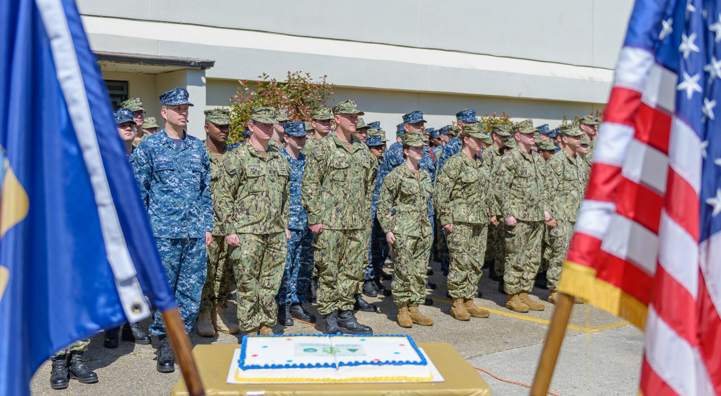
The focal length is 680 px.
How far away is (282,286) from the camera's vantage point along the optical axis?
738cm

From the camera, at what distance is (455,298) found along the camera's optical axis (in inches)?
310

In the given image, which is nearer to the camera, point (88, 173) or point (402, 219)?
point (88, 173)

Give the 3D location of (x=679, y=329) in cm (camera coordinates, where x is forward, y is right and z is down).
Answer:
(221, 103, 42)

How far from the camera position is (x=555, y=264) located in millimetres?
9047

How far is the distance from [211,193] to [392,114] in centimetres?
1040

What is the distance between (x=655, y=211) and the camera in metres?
2.33

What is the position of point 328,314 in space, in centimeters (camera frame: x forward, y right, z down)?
(704, -33, 120)

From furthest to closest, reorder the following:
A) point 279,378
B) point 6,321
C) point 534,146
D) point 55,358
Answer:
point 534,146
point 55,358
point 279,378
point 6,321

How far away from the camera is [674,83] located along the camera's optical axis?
7.55 ft

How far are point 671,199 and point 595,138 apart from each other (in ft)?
34.9

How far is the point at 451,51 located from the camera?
57.4ft

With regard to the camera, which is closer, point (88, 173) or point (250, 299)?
point (88, 173)

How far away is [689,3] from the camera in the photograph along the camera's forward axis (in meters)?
2.28

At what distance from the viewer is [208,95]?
44.9 feet

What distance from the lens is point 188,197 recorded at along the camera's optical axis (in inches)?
236

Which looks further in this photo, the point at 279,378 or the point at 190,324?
the point at 190,324

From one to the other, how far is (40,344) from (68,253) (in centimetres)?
30

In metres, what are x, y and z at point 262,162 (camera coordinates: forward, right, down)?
(6.43, -0.93, -0.34)

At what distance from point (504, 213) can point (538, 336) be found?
185 cm

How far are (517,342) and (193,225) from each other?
3.40 metres

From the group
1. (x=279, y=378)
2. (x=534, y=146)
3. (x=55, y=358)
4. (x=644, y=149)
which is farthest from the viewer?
(x=534, y=146)

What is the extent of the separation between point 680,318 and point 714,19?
1.01 meters
